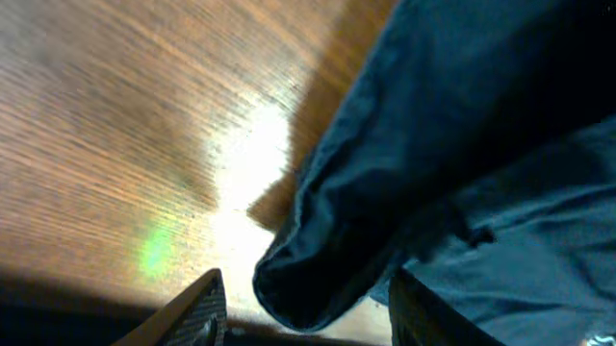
Question: Where's the navy cloth @ [456, 179] relative to the claw, left or right?
Answer: right

Question: If we only count the gripper's forward direction, how far is the navy cloth @ [456, 179] from the fingertips, in mm? Roughly is fine.
Answer: 15

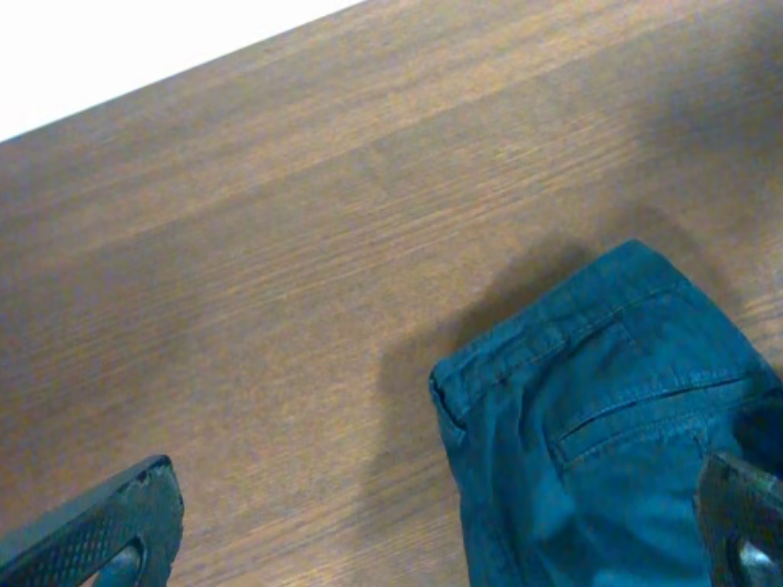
Question: Where's the fabric @ [615, 383] relative to the claw, left or right?
Answer: right

Question: If we only count the gripper's forward direction, how far is the fabric @ [615, 383] from the fingertips, in mm? Roughly is fine.
Answer: 173

